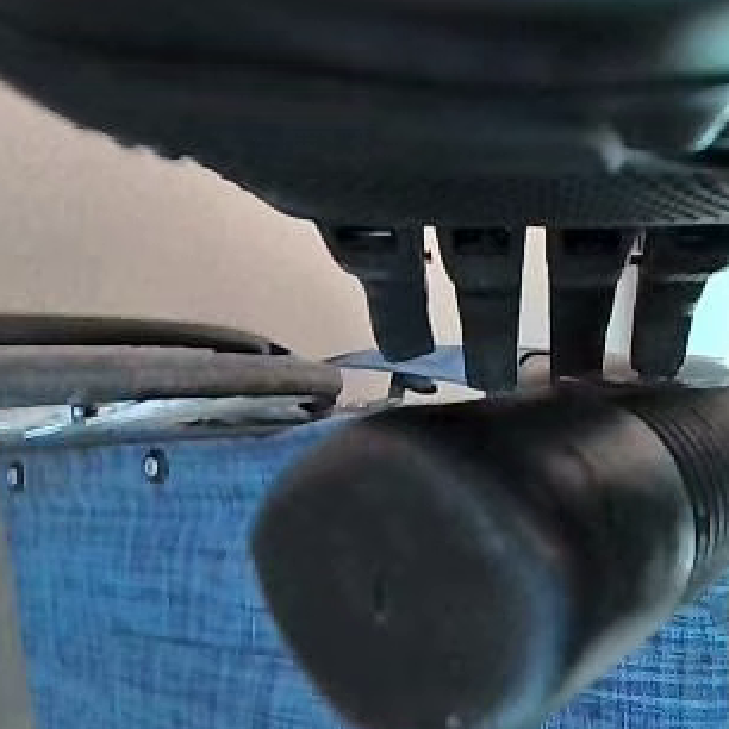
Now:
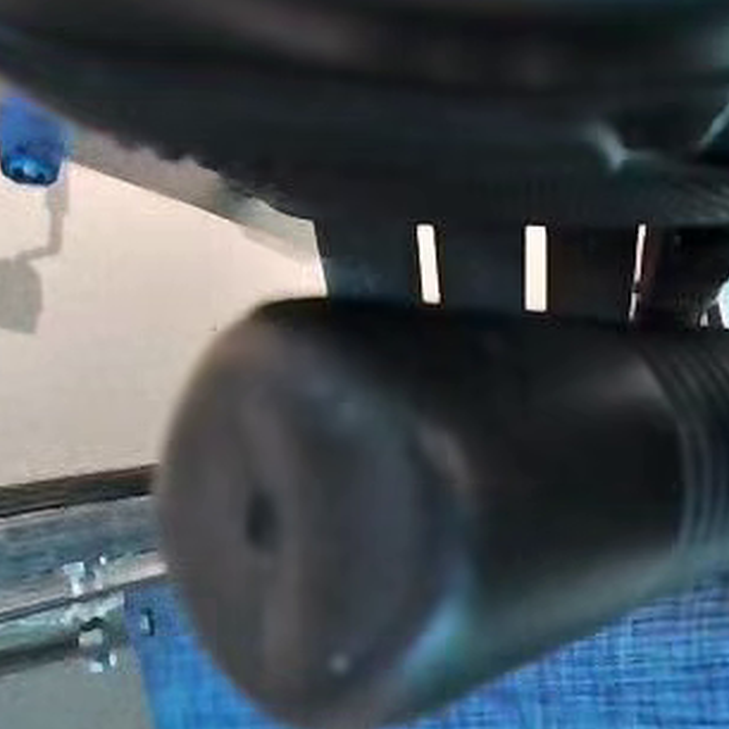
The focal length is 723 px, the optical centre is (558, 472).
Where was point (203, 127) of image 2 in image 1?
on the gripper
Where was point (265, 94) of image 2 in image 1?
on the gripper
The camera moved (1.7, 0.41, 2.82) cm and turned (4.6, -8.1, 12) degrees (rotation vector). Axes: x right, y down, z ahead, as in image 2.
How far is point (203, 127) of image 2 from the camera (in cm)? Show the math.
In image 1: it moves with the camera, so can't triangulate
Depth ≈ 5.5 cm
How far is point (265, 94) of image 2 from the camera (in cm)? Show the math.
In image 1: it moves with the camera, so can't triangulate
Depth ≈ 5.2 cm
